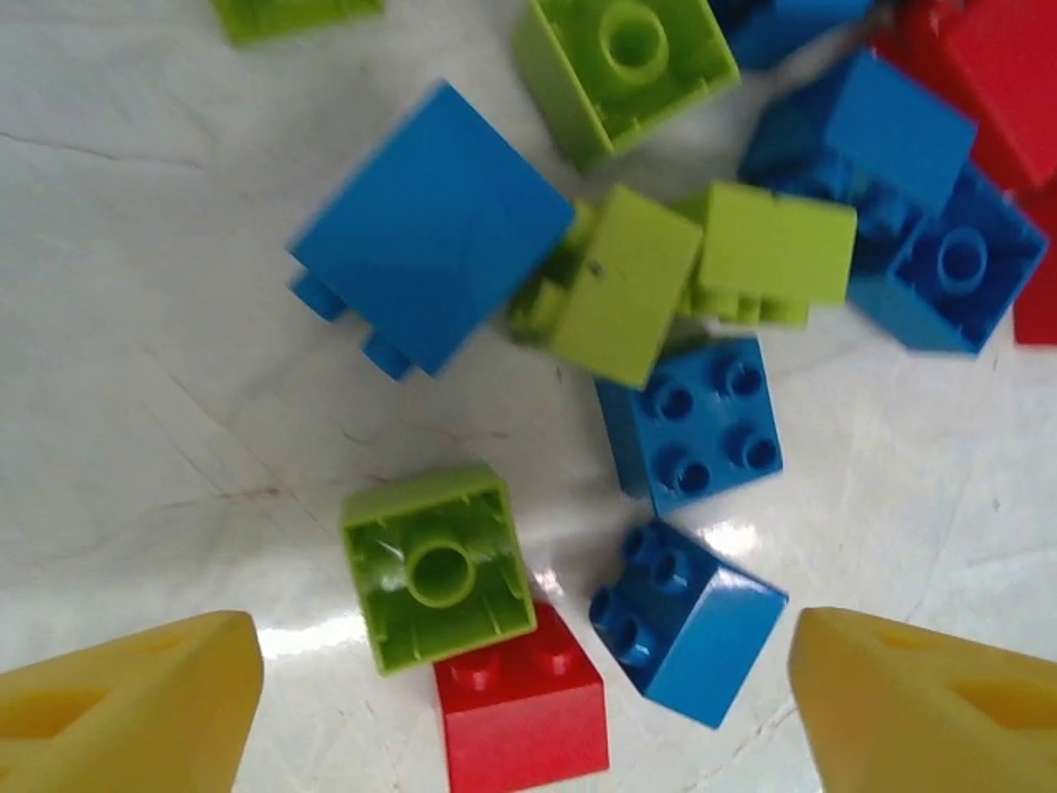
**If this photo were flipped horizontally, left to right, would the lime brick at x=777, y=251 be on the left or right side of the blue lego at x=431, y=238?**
left

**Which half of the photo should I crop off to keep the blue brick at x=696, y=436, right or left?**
left

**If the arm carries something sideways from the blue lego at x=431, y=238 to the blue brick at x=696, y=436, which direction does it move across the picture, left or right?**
right

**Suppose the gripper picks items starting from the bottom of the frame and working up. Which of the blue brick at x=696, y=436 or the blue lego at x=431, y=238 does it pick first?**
the blue brick

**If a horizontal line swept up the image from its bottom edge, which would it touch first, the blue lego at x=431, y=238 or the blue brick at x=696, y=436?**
the blue brick

